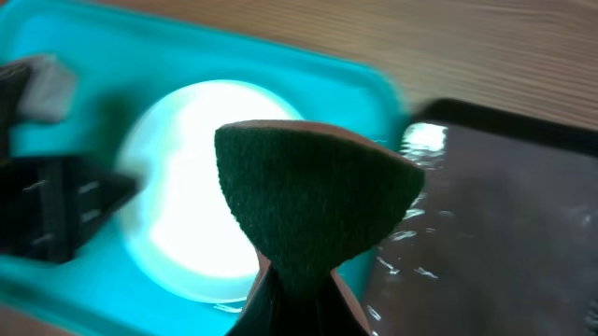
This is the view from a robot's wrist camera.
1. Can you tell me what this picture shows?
A dark green object with a brownish edge is in front of the camera, above a blue-green tray with a round white shape on it, with a dark tray to the right and black mechanical-looking parts on the left.
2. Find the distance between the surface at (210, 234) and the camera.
274 mm
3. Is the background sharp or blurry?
The background is blurry.
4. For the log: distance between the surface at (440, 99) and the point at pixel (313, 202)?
227 mm
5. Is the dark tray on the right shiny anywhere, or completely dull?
It has some bright, shiny reflections near its left edge.
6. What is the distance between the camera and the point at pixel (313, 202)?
64 mm
